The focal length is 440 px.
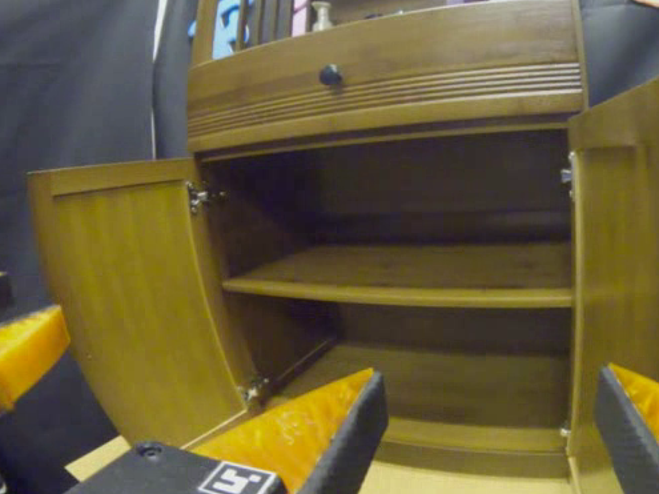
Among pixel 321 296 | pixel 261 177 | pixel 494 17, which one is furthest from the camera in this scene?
pixel 261 177

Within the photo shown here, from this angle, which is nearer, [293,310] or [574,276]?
[574,276]

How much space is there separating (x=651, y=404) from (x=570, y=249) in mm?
565

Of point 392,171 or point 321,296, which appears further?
point 392,171

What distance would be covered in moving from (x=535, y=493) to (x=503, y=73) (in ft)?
2.11

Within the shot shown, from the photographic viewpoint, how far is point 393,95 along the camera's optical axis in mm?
438

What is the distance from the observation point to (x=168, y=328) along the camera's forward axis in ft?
1.91

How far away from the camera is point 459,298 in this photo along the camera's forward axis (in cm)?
46.5

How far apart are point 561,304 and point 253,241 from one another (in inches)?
20.45

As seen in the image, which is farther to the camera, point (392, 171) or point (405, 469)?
point (392, 171)

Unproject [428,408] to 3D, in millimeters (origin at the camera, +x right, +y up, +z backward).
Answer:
(147, -315, -669)

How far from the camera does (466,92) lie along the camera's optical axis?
0.40m

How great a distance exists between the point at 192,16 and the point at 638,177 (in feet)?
4.79

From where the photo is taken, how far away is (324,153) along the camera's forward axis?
2.977ft

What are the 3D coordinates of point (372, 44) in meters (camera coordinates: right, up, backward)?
(0.033, 0.261, -0.440)

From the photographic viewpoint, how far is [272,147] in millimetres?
536

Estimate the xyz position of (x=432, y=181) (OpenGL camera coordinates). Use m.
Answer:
(0.201, 0.147, -0.813)

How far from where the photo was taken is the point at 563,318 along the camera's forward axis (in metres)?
0.73

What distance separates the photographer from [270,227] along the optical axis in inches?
31.22

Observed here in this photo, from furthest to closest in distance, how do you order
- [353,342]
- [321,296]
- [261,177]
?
1. [353,342]
2. [261,177]
3. [321,296]

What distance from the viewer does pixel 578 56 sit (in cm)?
33.2

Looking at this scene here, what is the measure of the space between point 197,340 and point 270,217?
0.29 m

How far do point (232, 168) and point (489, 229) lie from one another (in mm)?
493
